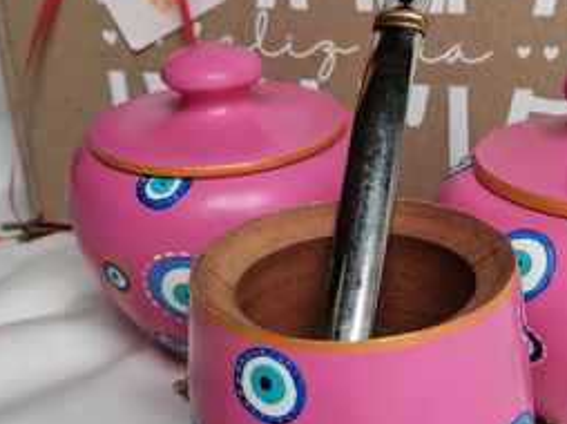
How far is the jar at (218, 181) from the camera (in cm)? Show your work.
Edge pixels: (330, 95), (122, 312)
Physical size ~ 10.8 cm
Size in the image = sqrt((330 - 122)**2 + (312 - 95)**2) = 301 px
Focal length ~ 960 px
Distance = focal length * physical size / size in the image = 960 * 10.8 / 301 = 34.4 cm
